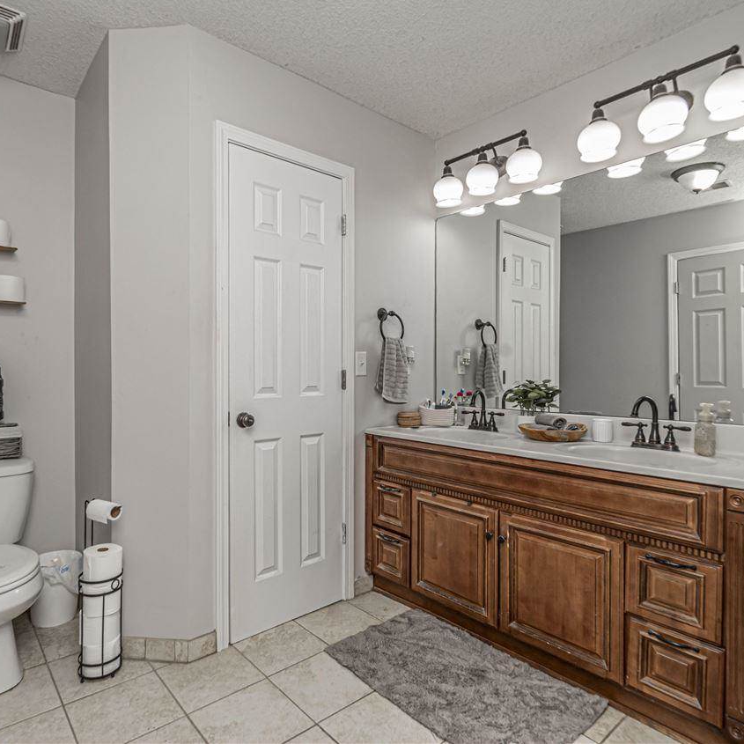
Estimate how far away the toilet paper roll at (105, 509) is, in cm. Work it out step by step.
Edges: (84, 508), (121, 515)
True size ≈ 13.9 cm
Size in pixels = √((121 - 84)² + (515 - 508)²) = 38 px
Focal length ≈ 470 px
Distance from the camera = focal length × true size / size in pixels = 470 × 13.9 / 38 = 171.9 cm
